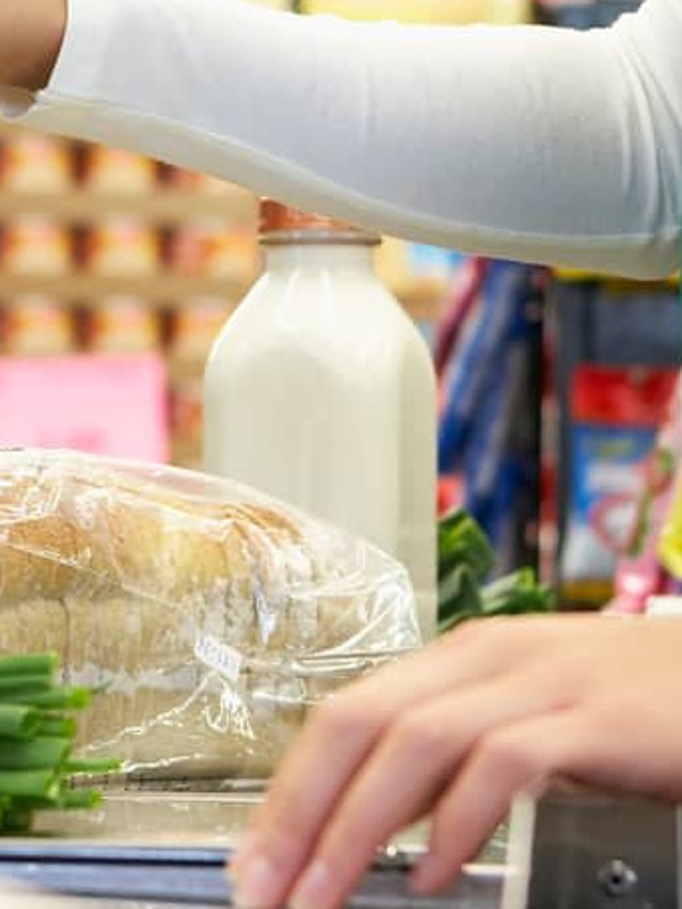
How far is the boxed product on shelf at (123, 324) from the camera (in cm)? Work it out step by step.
Edge pixels: (87, 328), (161, 328)
True size: about 26.8 cm
Size in the image = 161 - 87 = 74 px
Focal length: about 2720 px
Depth = focal length * true size / size in the image = 2720 * 26.8 / 74 = 985.1 cm
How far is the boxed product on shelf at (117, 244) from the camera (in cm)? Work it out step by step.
Edge pixels: (85, 250), (159, 250)
True size: about 26.9 cm
Size in the image = 159 - 85 = 74 px
Depth = focal length * true size / size in the image = 2720 * 26.9 / 74 = 988.8 cm
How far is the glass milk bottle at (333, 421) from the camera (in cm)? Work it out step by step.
Edge pixels: (265, 206), (426, 636)
True size: about 30.3 cm
Size in the image = sqrt((426 - 265)^2 + (636 - 206)^2) = 459 px
Depth = focal length * true size / size in the image = 2720 * 30.3 / 459 = 179.6 cm
